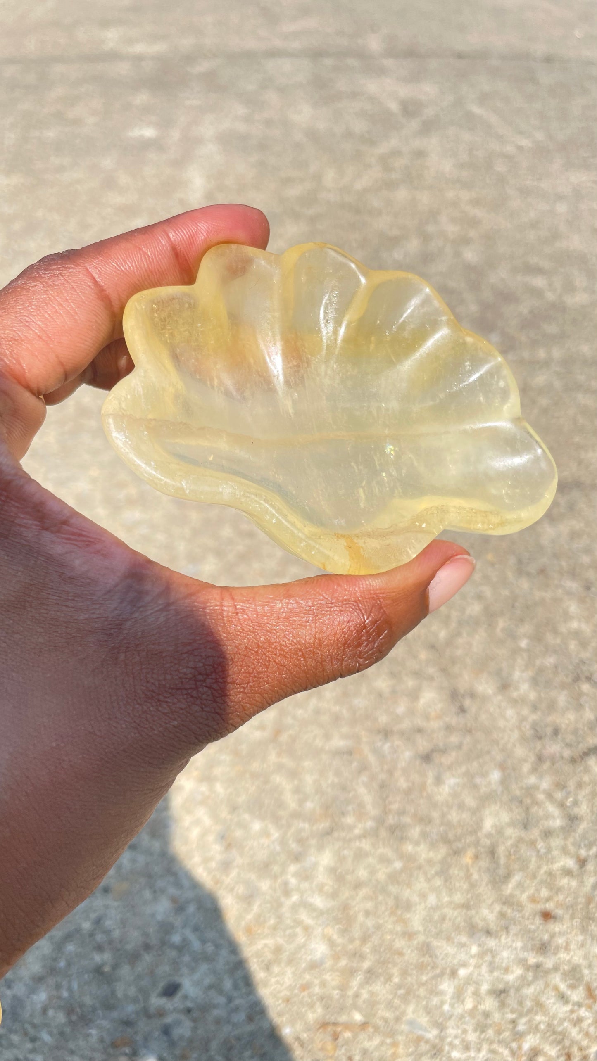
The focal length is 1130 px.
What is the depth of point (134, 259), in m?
0.275
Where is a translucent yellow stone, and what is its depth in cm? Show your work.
Location: (325, 409)
Edge pixels: (127, 342), (555, 482)
Size in pixels = sqrt((555 - 127)^2 + (482 - 342)^2) = 450 px
Physical size ≈ 10.2 cm
Depth = focal length * physical size / size in pixels = 1130 * 10.2 / 450 = 25.6 cm
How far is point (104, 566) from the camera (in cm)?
21.3
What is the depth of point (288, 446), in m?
0.255
